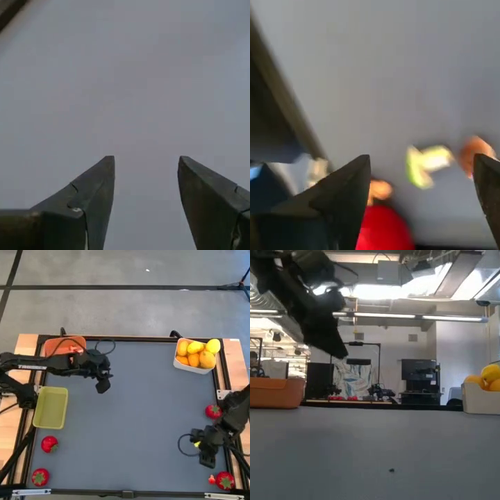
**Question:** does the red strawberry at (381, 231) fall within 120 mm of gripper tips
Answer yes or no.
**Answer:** yes

